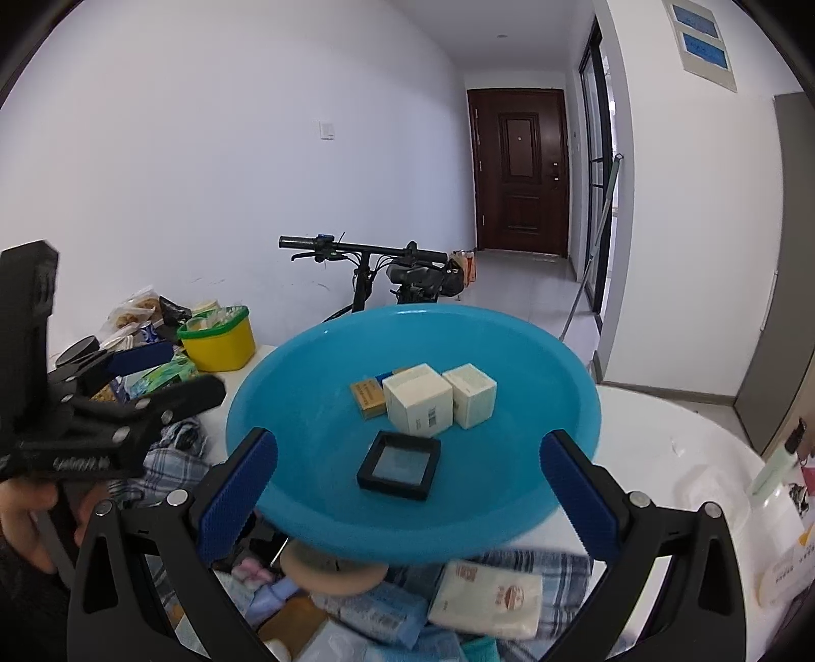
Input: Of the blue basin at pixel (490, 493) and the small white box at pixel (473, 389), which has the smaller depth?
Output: The blue basin
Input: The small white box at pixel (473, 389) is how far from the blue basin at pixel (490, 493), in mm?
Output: 114 mm
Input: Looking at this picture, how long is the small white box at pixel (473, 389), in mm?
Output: 71 mm
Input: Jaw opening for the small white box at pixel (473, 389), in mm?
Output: 50 mm
